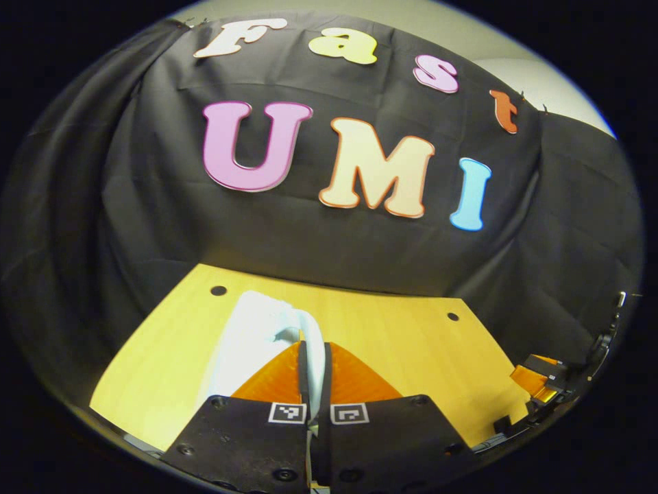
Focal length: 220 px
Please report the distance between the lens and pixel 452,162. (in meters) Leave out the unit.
0.595
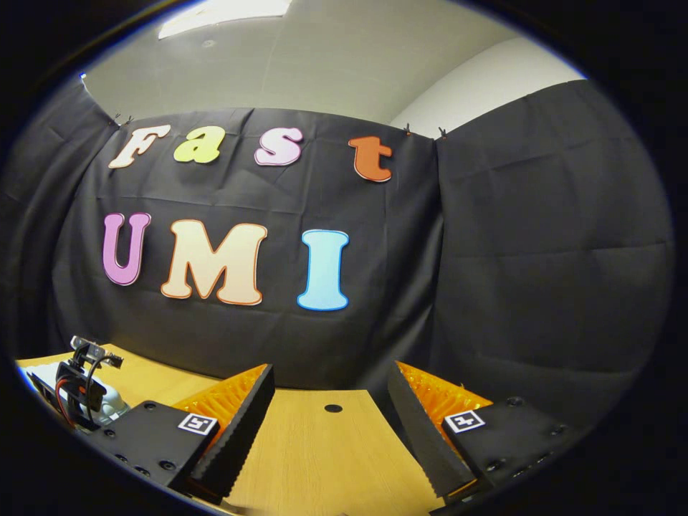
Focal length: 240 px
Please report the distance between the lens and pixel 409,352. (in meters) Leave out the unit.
0.788
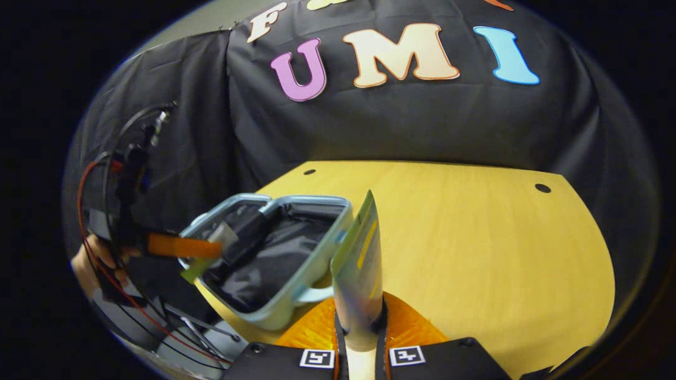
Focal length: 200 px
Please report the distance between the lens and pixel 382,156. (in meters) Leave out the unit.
0.732
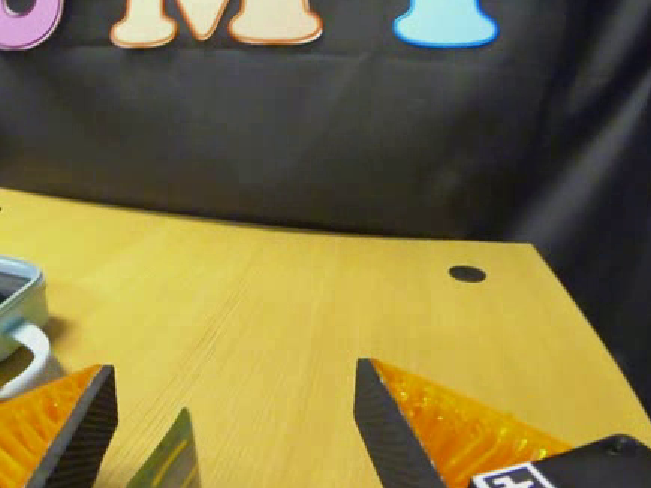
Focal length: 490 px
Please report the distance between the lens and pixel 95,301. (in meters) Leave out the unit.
0.512
